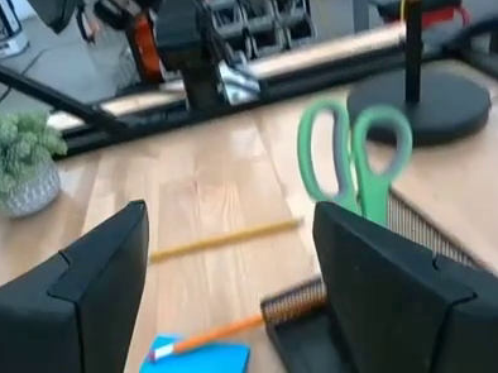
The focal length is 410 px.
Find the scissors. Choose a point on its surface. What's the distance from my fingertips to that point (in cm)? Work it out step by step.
Where the fingertips would meet: at (231, 218), depth ≈ 10.9 cm
Scissors: at (364, 200), depth ≈ 26.0 cm
Forward = object depth - fingertip depth = 26.0 - 10.9 = 15.1 cm
Right of the fingertips ≈ 10.0 cm
Down from the fingertips ≈ 1.4 cm
Straight-line distance = √(forward² + right² + down²) = √(15.1² + 10.0² + 1.4²) = 18.2 cm
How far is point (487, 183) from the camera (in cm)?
38.0
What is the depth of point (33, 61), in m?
4.554
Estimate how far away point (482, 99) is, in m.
0.448
